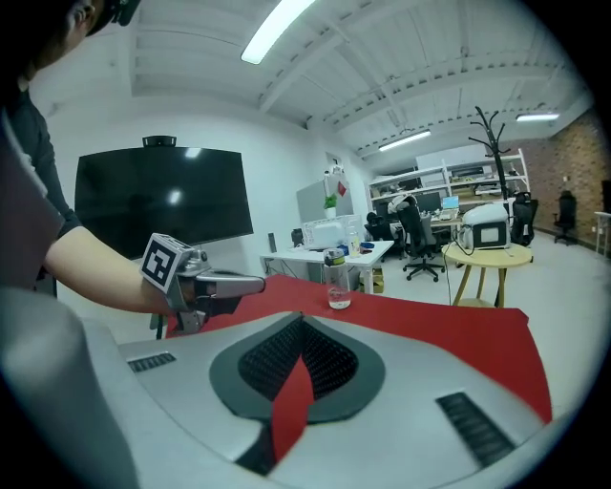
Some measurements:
Query: camera to the spot at pixel <190, 157> distance pls
Result: about 781 millimetres
Query: How far is the spot at pixel <316, 173> from me, looking through this camera?
Result: about 2239 millimetres
Query: Could you work out the distance between the spot at pixel <309, 301> and the spot at pixel <316, 173>?
Result: about 2211 millimetres
Query: Need depth of the spot at pixel <339, 254> from the camera.
Result: about 391 millimetres
